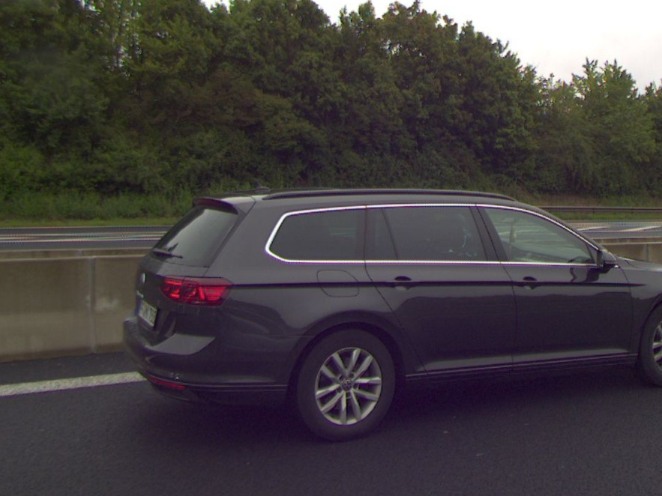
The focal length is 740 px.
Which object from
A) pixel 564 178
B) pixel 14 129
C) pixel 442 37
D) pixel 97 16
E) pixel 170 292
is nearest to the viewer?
pixel 170 292

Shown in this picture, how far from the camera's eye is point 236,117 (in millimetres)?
37869

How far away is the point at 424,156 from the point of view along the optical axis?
44.5m

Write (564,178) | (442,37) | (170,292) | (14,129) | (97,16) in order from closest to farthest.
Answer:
(170,292), (14,129), (97,16), (442,37), (564,178)

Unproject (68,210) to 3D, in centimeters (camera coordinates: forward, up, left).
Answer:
(3265, 163, 1102)

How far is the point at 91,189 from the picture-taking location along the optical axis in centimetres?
3419

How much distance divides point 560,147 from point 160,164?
2851 cm

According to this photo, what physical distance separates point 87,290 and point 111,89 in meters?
35.9

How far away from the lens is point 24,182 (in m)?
32.8

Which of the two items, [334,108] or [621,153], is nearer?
[334,108]

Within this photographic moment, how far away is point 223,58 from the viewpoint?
39.2 metres

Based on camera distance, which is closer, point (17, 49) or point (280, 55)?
point (17, 49)

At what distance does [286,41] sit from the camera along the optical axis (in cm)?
4195

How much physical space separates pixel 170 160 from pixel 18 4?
9.25 meters

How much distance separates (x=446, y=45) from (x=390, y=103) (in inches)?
275

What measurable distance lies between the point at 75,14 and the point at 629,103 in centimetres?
3975

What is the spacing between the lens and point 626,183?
5471cm

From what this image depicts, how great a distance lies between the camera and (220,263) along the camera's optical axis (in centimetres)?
420

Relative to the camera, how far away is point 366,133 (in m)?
43.3

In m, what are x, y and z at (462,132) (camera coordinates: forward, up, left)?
(47.19, 7.24, -8.61)

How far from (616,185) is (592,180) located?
3338 millimetres

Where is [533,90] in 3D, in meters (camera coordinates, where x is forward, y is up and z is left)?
(53.64, 11.41, -15.25)

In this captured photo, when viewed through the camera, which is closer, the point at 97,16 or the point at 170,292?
the point at 170,292
